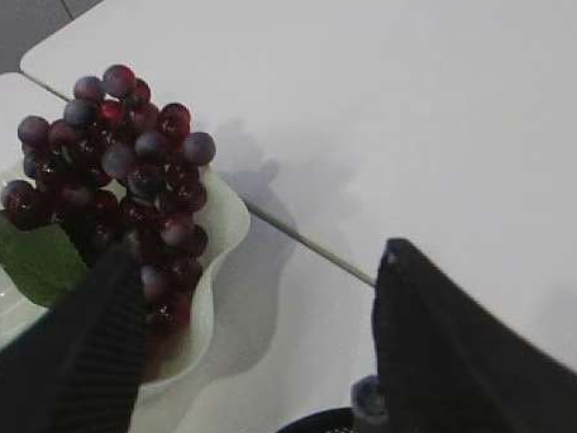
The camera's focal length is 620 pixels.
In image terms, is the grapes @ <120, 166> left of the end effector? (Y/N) Y.
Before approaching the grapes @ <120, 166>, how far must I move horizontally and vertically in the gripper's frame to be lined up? The gripper should go 7cm left and 8cm down.
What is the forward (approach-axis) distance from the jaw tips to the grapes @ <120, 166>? Looks like 19cm.
